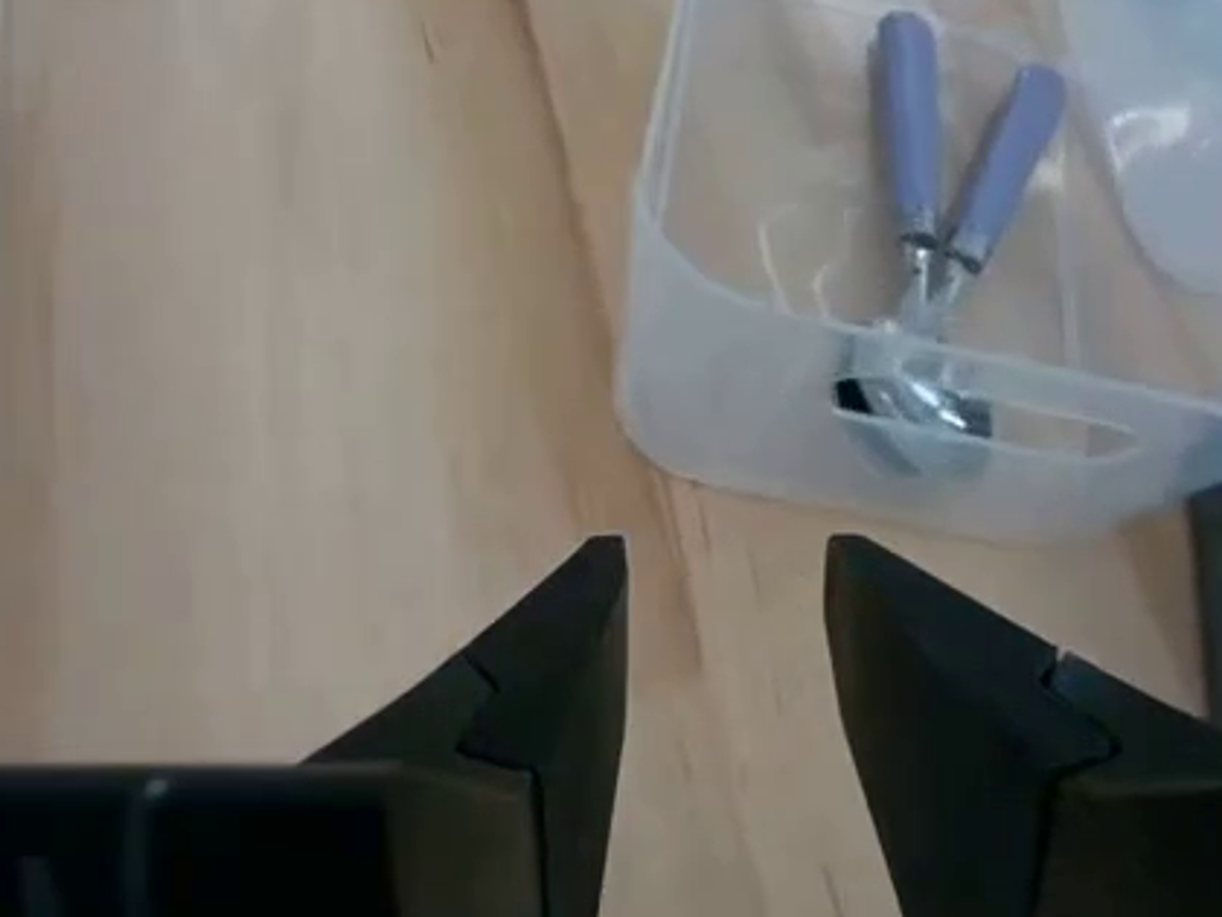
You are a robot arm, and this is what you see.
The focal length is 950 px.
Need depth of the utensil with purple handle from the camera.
26 cm
